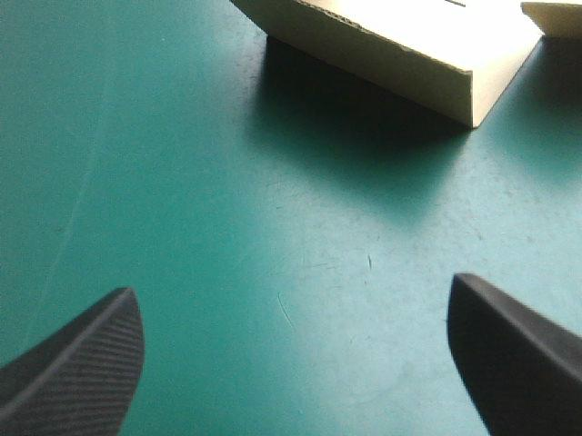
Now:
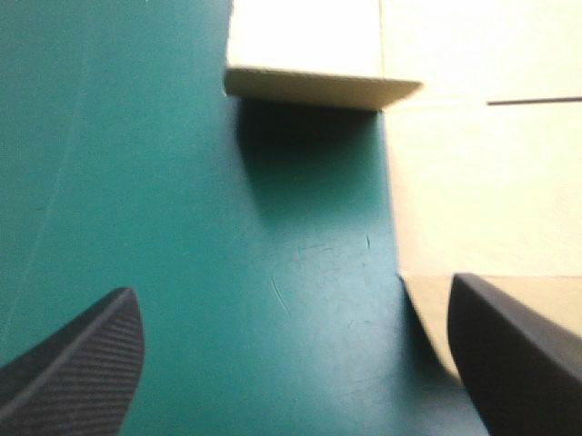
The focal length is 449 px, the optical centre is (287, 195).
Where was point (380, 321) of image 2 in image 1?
[381, 336]
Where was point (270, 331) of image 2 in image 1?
[275, 345]
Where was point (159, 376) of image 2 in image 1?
[169, 387]
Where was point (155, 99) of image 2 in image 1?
[171, 127]
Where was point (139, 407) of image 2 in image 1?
[149, 416]
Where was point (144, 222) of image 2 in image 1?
[158, 240]
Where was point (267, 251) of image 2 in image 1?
[274, 269]
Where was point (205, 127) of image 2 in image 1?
[217, 153]
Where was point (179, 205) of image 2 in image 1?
[191, 225]
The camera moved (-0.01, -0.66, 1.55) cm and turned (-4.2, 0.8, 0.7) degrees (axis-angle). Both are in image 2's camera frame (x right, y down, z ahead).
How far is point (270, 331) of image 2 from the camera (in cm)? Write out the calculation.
In image 1: (275, 345)
Lens distortion: small
With the camera's turn undone = (275, 345) rotated by (4.2, -0.8, -0.7) degrees = (271, 309)
Shift in y = 309 - 331 = -22 px
Pixels from centre = 309 - 195 = 114 px
Depth = (focal length · move down - pixels from centre · move ahead) / shift = (449 · (-0.66) - 114 · 1.55) / (-22) = (-296.34 - 176.7) / (-22) = -473.04 / (-22) = 21.5 cm
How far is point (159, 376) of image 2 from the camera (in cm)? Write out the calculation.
In image 1: (169, 387)
Lens distortion: small
With the camera's turn undone = (169, 387) rotated by (4.2, -0.8, -0.7) degrees = (168, 351)
Shift in y = 351 - 376 = -25 px
Pixels from centre = 351 - 195 = 156 px
Depth = (focal length · move down - pixels from centre · move ahead) / shift = (449 · (-0.66) - 156 · 1.55) / (-25) = (-296.34 - 241.8) / (-25) = -538.14 / (-25) = 21.5 cm
